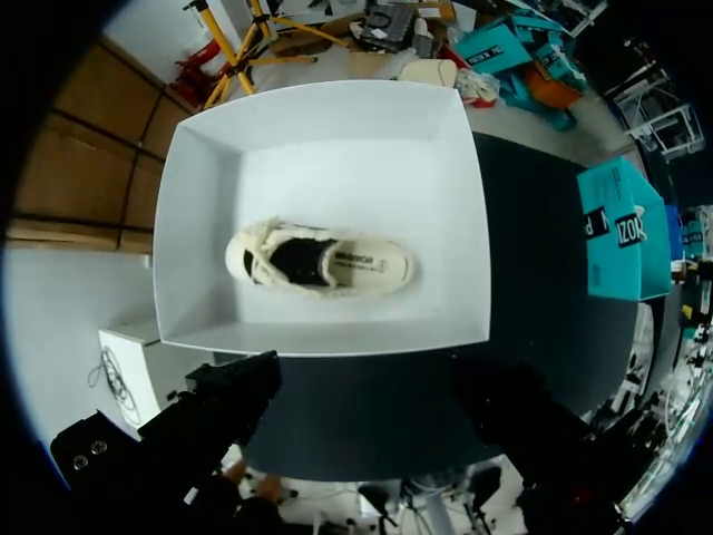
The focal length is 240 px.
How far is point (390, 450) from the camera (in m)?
0.348
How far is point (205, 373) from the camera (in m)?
0.065
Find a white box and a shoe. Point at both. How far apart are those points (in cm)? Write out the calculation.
White box: at (374, 156), depth ≈ 33.9 cm
Shoe: at (318, 262), depth ≈ 26.6 cm
Difference in the image plane ≈ 18.5 cm
Depth difference = 33.9 − 26.6 = 7.3 cm
Distance = √(difference in the image plane² + depth difference²) = √(18.5² + 7.3²) = 19.9 cm
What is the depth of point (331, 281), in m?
0.268
